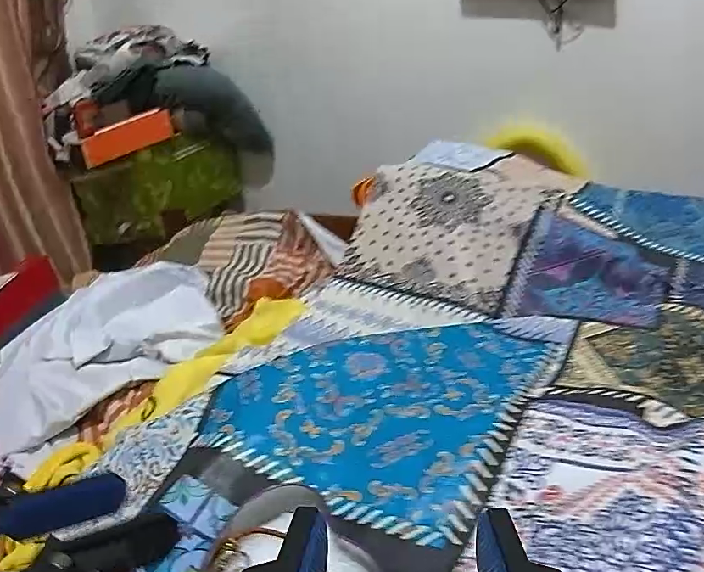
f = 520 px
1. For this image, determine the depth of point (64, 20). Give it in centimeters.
173.4 cm
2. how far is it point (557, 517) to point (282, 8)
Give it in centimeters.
168.7 cm
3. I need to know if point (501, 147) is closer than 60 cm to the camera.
No
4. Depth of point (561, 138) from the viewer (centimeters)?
136.0 cm
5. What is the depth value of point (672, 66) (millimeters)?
1104 mm
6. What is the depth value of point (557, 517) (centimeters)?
25.8 cm
